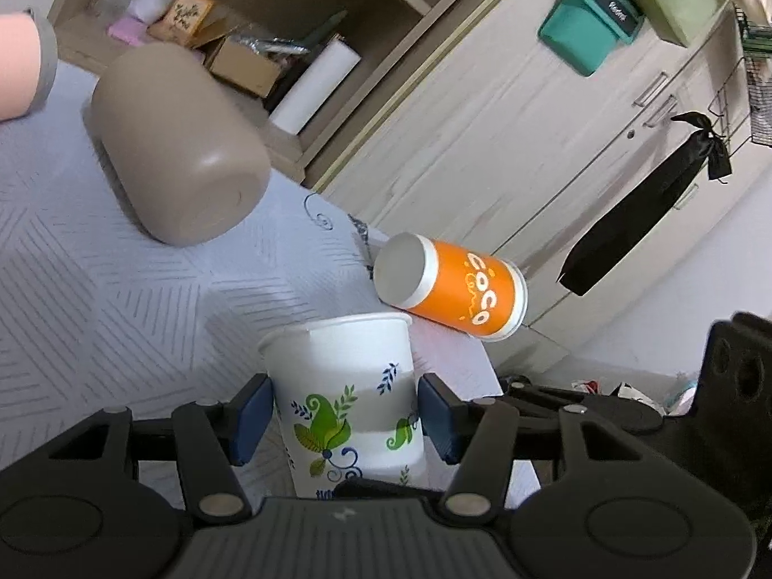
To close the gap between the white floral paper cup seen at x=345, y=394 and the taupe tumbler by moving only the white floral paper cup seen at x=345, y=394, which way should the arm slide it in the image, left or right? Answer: left
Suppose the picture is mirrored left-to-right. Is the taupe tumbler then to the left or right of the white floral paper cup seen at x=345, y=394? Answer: right
